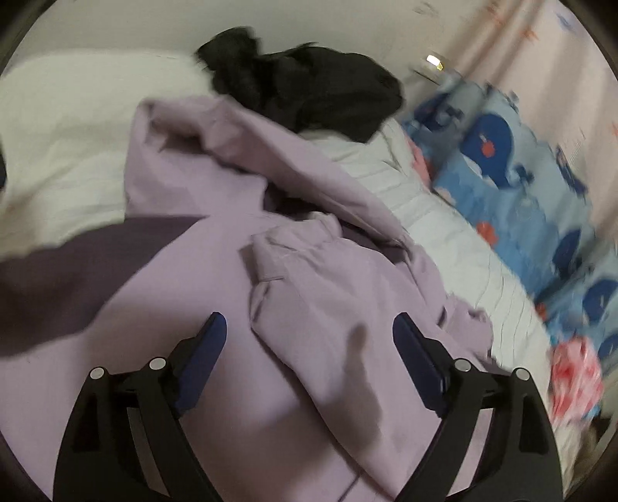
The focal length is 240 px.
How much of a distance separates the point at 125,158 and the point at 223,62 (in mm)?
300

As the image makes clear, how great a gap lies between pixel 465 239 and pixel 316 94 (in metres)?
0.504

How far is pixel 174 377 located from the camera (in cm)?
5.8

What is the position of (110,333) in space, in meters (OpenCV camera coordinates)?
(-0.111, 0.047, 0.093)

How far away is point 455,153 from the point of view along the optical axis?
2.109 feet

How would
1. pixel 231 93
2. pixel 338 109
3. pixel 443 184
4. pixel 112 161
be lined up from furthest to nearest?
1. pixel 443 184
2. pixel 338 109
3. pixel 231 93
4. pixel 112 161

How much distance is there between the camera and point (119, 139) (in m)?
0.224

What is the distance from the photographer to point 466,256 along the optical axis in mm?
458

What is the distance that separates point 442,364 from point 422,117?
98.8 cm

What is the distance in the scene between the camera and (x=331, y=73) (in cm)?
44.3

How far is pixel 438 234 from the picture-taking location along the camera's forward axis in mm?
471

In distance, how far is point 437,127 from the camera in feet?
2.368

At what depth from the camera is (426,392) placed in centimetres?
6.4

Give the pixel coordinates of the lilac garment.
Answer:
(216, 216)

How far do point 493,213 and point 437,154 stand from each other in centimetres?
28.9

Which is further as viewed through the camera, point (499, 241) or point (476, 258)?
point (499, 241)

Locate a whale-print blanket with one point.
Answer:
[522,174]

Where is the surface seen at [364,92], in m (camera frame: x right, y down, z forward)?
(0.147, -0.409, 0.508)

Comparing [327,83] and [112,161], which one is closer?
[112,161]
